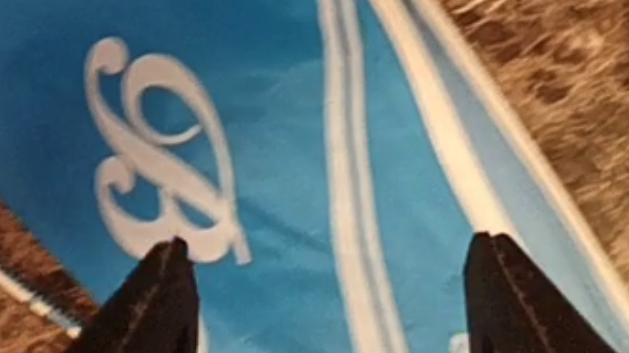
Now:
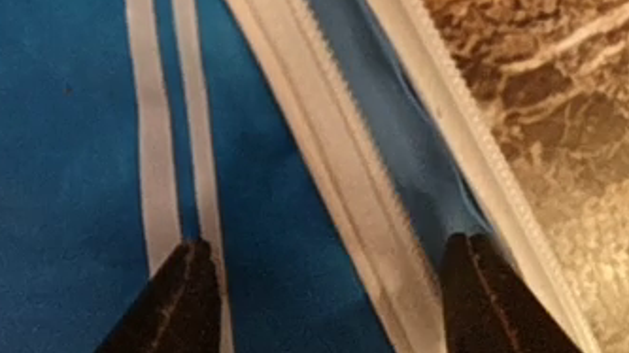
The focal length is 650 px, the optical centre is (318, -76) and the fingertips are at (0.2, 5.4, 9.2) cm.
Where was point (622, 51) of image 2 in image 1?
[502, 3]
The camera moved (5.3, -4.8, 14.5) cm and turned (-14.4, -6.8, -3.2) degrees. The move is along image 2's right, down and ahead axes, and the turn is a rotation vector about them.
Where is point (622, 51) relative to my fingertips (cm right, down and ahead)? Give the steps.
In image 1: (502, 3)
Lens distortion: noticeable, but triangulation still works here
Without the rotation = (502, 3) rotated by (14.4, 6.8, 3.2) degrees = (588, -149)
Disparity in y = -149 - 51 = -200 px
Pixels from centre = -149 - (-76) = -73 px
Depth = (focal length * move down - pixels from centre * move ahead) / disparity = (650 * (-4.8) - (-73) * 14.5) / (-200) = (-3120 - (-1058.5)) / (-200) = -2061.5 / (-200) = 10.3 cm
Right of the camera ~ 5.3 cm
Down from the camera ~ 2.2 cm
Offset = (right, down, depth) - fingertips = (5.3, 2.2, 10.3) - (0.2, 5.4, 9.2) = (5.1, -3.2, 1.1) cm
Between the fingers? no
